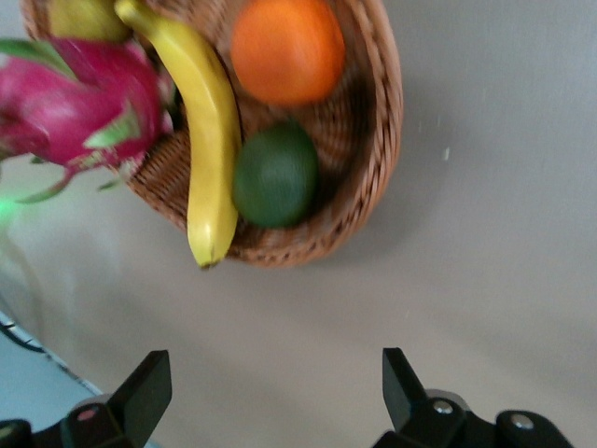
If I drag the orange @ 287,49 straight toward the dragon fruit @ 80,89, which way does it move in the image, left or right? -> Left.
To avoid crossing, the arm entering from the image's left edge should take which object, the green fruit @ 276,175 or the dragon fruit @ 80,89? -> The dragon fruit.
